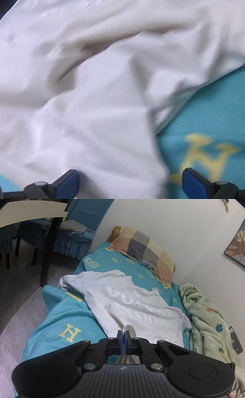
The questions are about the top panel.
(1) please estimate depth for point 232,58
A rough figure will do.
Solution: Around 19 centimeters.
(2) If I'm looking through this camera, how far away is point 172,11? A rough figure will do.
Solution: Around 23 centimeters.
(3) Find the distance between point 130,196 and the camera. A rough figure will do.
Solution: Around 12 centimeters.
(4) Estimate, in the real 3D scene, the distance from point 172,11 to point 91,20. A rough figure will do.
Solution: Around 11 centimeters.
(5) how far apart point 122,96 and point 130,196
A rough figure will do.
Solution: Around 8 centimeters.
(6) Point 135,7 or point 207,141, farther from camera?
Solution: Point 135,7.
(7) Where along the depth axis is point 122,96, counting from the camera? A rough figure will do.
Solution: Around 17 centimeters.
